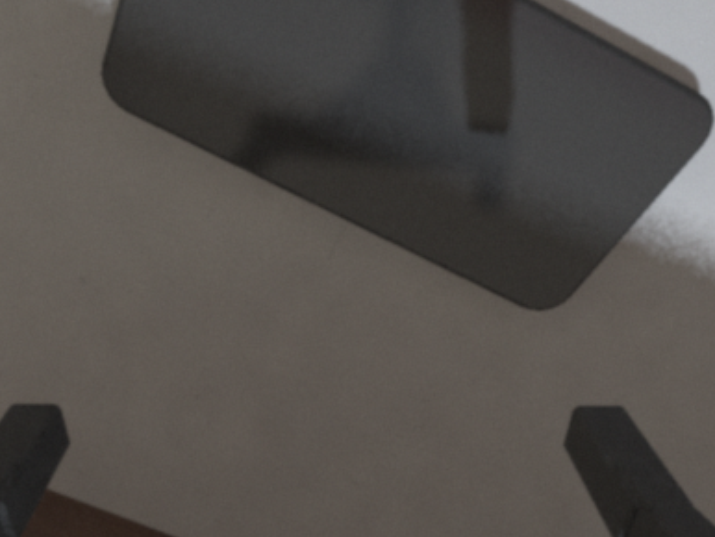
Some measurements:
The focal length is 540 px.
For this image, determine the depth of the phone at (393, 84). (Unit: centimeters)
Looking through the camera, the phone at (393, 84) is about 13.6cm away.
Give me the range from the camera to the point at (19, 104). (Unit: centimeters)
The estimated depth of the point at (19, 104) from the camera is 15.1cm.
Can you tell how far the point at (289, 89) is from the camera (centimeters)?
The point at (289, 89) sits 13.8cm from the camera.
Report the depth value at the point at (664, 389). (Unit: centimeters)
The distance between the lens and the point at (664, 389) is 18.9cm.
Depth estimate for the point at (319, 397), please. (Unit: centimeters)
The range from the camera to the point at (319, 397) is 20.0cm.
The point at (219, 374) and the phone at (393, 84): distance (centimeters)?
As the crow flies, the point at (219, 374) to the phone at (393, 84) is 12.2cm.
